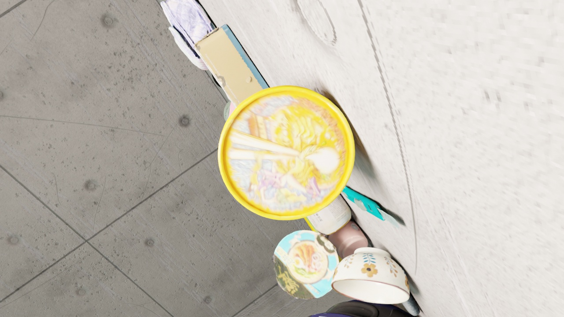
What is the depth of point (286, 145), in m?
0.34
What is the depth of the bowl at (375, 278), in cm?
61.0
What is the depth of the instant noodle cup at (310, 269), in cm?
70.9
